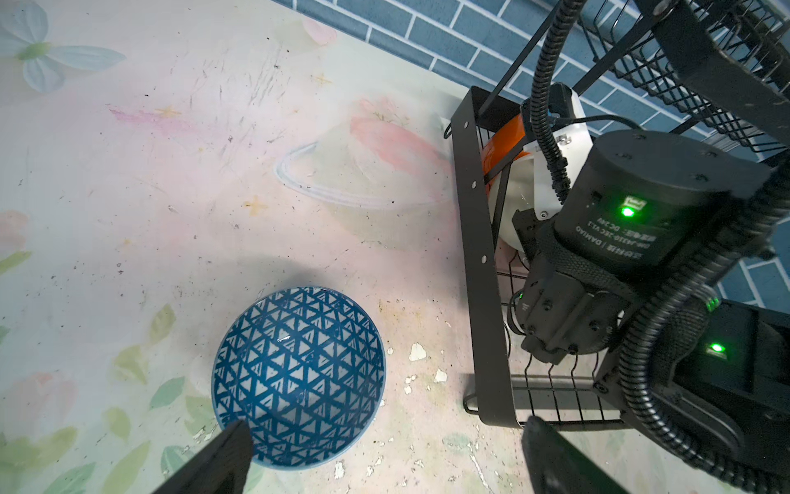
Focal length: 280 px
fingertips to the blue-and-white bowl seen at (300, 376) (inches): 6
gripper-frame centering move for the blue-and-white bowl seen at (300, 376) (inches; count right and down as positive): -3, 4
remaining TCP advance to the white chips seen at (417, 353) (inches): 7
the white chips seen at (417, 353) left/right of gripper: right
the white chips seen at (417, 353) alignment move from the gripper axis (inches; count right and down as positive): 1, 5
